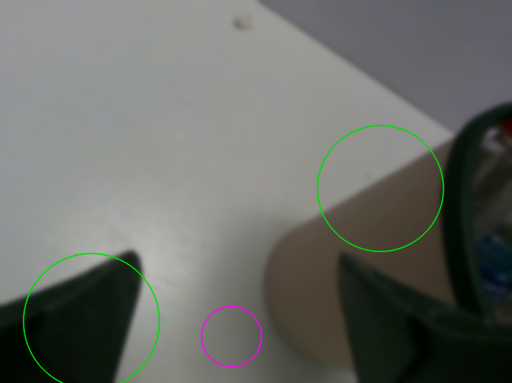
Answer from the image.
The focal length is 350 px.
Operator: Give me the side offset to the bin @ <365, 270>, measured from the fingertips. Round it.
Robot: 4 centimeters to the right
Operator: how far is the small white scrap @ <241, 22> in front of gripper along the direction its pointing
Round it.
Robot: around 41 centimeters
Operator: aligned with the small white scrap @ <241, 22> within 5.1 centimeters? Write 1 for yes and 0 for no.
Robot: 0
